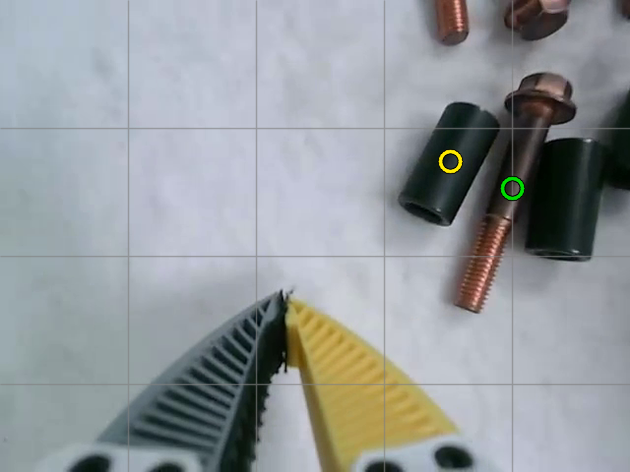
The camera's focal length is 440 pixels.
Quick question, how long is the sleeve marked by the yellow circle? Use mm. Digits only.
37
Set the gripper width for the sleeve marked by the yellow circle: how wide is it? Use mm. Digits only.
18
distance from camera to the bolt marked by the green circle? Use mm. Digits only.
135
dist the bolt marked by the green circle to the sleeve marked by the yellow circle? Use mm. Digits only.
21
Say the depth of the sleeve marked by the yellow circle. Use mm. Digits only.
133
